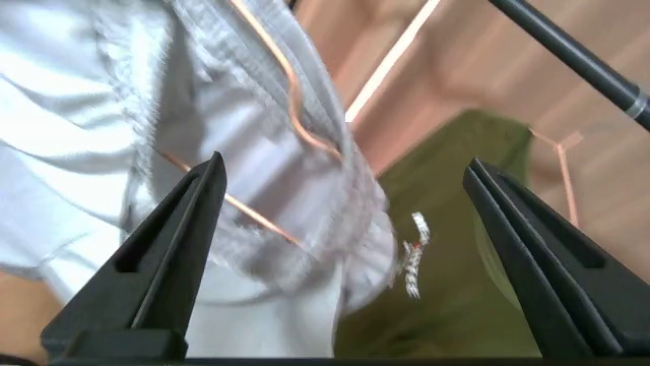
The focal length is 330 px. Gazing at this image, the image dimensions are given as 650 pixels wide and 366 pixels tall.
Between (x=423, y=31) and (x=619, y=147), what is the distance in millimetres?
361

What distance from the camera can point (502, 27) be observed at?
0.516 metres

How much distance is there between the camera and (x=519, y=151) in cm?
40.1

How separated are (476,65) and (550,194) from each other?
0.261 meters

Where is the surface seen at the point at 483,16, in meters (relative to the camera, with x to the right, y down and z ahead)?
(0.252, -0.263, 0.516)

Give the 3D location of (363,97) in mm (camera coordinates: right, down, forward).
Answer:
(83, -186, 708)

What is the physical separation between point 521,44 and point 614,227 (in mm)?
329

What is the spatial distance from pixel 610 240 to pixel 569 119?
0.211 m

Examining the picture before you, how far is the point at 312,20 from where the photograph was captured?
0.722 meters

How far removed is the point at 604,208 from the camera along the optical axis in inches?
20.71

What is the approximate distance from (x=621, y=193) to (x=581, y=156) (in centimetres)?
7.8

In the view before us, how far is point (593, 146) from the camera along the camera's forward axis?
516 millimetres

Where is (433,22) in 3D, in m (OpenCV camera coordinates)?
(0.189, -0.280, 0.571)

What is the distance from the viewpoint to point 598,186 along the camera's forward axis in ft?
1.719

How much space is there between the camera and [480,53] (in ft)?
1.803

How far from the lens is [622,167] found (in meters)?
0.498

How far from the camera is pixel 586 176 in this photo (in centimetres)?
53.1
